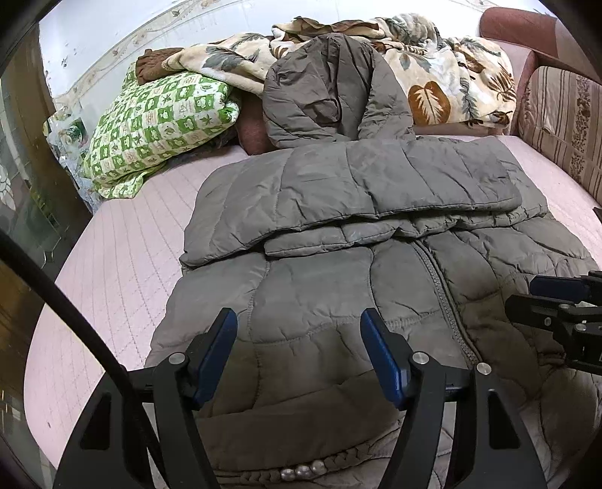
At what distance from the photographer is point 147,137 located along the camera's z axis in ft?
1.31

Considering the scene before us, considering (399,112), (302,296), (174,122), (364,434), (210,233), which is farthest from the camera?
(174,122)

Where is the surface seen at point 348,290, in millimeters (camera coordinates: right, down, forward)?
(37, 31, 177)

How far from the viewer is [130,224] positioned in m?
0.39

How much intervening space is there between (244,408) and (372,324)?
101mm

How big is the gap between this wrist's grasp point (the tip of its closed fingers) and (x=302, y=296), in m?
0.05

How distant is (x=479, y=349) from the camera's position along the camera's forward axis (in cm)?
11.6

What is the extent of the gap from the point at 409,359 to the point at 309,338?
0.09m

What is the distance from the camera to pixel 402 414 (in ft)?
0.34

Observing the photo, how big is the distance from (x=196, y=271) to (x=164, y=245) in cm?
13.8

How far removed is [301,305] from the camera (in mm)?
172

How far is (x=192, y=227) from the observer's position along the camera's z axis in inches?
9.30

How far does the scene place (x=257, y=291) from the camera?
7.45 inches

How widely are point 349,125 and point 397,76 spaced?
0.668 ft

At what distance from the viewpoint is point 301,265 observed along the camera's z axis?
199 mm

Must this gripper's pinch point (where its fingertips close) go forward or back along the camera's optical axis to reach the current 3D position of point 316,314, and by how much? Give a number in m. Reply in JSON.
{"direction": "forward", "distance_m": 0.035}

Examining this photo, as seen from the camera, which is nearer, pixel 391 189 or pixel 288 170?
pixel 391 189

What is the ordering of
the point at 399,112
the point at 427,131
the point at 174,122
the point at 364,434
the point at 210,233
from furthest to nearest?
the point at 427,131 > the point at 174,122 > the point at 399,112 > the point at 210,233 > the point at 364,434

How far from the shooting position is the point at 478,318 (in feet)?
0.44

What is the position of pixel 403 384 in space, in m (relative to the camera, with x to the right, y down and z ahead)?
(0.035, 0.045, 0.064)

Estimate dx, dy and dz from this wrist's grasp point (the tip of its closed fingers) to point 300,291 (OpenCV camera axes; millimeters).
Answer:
(0, -3, 50)

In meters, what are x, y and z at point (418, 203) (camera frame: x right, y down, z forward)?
(0.103, -0.041, 0.182)

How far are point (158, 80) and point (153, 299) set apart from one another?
0.56 m

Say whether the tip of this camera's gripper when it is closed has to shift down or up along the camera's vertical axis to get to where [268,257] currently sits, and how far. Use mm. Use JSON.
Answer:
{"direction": "up", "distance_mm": 29}

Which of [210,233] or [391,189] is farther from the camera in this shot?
[210,233]

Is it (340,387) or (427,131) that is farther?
(427,131)

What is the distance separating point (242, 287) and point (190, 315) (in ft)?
0.17
